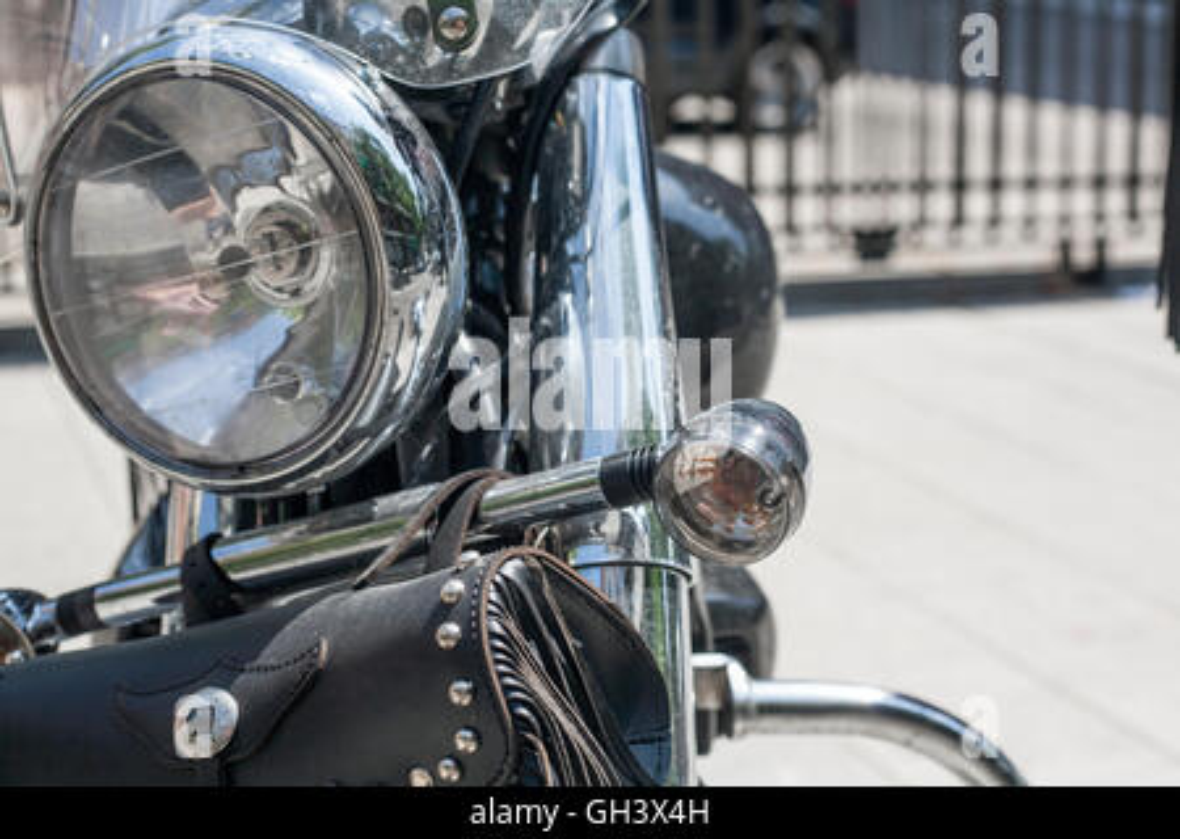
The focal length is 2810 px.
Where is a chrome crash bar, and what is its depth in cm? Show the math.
Pixel: (848, 719)
Edges: (693, 677), (1023, 780)
Size in the image = sqrt((1023 - 693)^2 + (780 - 677)^2) = 346 px
Physical size ≈ 17.9 cm
Distance = focal length * physical size / size in the image = 2810 * 17.9 / 346 = 145.4 cm
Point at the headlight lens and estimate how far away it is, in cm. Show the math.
Pixel: (245, 260)
Edges: (177, 35), (313, 481)
Size in the image = sqrt((313 - 177)^2 + (481 - 35)^2) = 466 px
Physical size ≈ 19.2 cm
Distance = focal length * physical size / size in the image = 2810 * 19.2 / 466 = 115.8 cm
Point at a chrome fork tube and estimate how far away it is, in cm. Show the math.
Pixel: (614, 347)
Edges: (599, 48), (667, 782)
Size in the image = sqrt((667 - 599)^2 + (782 - 48)^2) = 737 px
Physical size ≈ 32.6 cm
Distance = focal length * physical size / size in the image = 2810 * 32.6 / 737 = 124.3 cm
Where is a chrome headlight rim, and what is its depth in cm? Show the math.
Pixel: (363, 195)
Edges: (226, 22), (342, 473)
Size in the image = sqrt((342 - 226)^2 + (473 - 22)^2) = 466 px
Physical size ≈ 18.7 cm
Distance = focal length * physical size / size in the image = 2810 * 18.7 / 466 = 112.8 cm
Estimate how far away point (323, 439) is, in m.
1.140
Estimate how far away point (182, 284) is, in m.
1.183
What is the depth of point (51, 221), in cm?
116.6
